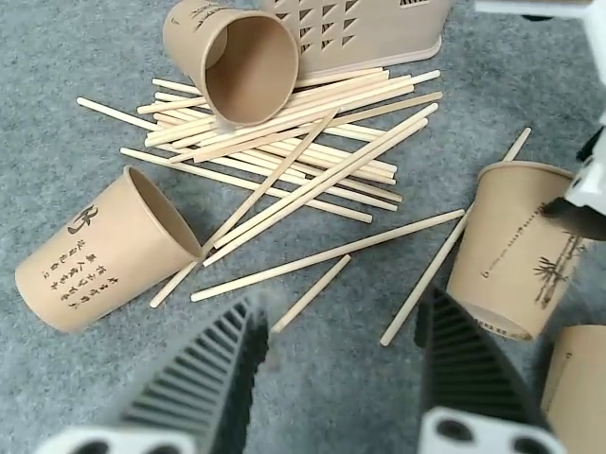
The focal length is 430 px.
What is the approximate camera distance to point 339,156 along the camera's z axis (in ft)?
1.04

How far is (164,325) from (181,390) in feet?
0.68

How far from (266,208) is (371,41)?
0.15 metres

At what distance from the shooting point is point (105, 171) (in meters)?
0.33

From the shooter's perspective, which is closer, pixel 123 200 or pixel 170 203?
pixel 123 200

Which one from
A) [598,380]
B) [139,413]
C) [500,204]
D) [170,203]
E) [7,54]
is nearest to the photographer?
[139,413]

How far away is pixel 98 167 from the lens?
1.072 feet

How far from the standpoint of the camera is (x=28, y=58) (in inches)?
14.49

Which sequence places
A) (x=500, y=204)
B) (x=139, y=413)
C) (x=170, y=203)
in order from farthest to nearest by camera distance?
(x=170, y=203) > (x=500, y=204) > (x=139, y=413)

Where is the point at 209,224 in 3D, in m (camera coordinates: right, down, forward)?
(-0.066, -0.003, 0.307)

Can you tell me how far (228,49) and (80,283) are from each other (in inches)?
8.05

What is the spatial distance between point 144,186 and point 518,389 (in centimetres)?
24.5

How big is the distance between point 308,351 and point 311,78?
20.8 cm

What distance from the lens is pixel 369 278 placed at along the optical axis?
0.29 metres

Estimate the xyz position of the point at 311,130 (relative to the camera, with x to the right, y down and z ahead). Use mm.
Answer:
(8, -73, 319)

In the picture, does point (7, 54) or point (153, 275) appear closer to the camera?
point (153, 275)

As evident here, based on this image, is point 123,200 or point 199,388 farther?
point 123,200

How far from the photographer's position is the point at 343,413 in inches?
10.34

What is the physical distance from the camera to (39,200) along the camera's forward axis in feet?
1.05

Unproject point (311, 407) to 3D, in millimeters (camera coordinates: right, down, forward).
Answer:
(7, 110, 264)

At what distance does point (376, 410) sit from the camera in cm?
26.3

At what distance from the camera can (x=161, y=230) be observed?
23.2cm

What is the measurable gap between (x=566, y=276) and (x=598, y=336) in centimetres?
3.4
